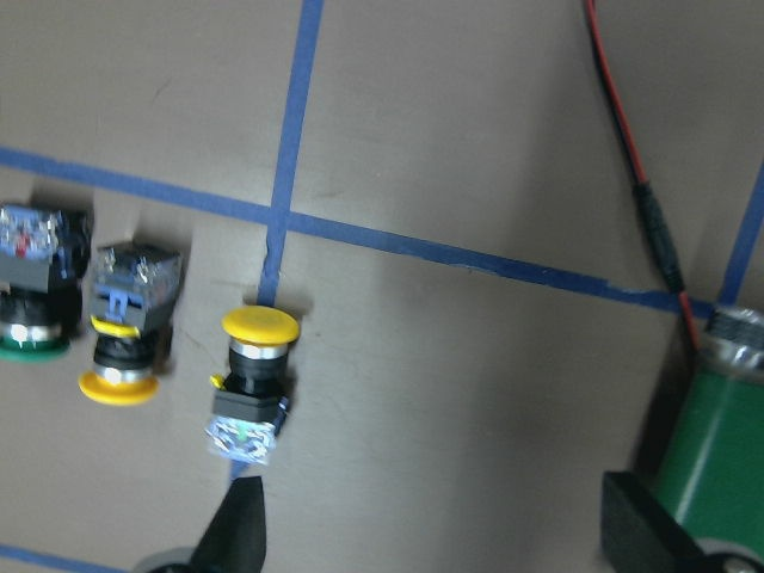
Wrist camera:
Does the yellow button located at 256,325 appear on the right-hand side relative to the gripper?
No.

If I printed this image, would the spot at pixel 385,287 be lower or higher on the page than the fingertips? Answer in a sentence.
The spot at pixel 385,287 is higher in the image.

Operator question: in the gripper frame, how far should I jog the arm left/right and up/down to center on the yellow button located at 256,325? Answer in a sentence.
In the gripper's frame, pointing the fingers straight at the yellow button located at 256,325 calls for a shift of 7.8 centimeters to the left and 2.6 centimeters up.

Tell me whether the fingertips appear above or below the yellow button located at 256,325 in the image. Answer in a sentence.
In the image, the fingertips are below the yellow button located at 256,325.

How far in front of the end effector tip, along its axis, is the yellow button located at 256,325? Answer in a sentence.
The axial distance from the jaws to the yellow button located at 256,325 is 11.8 centimeters.

